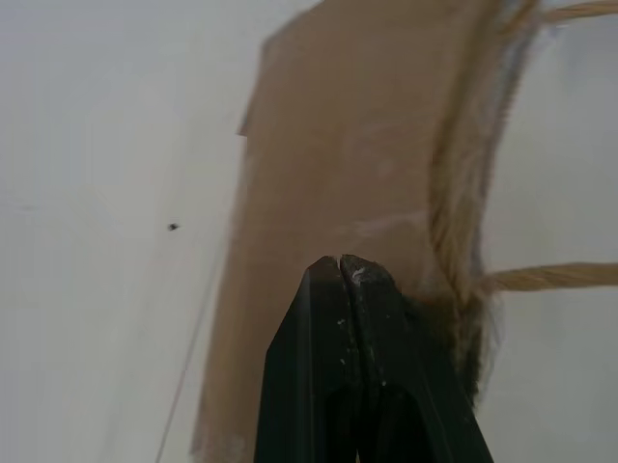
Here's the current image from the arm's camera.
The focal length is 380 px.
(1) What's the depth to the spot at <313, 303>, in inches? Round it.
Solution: 3 inches.
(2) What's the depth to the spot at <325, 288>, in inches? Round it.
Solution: 3 inches.
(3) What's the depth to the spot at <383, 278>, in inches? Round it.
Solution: 3 inches.
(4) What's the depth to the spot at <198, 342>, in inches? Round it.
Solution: 8 inches.
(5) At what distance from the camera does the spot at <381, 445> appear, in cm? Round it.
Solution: 6 centimeters.
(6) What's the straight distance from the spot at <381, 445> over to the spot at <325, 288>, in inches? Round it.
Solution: 1 inch.
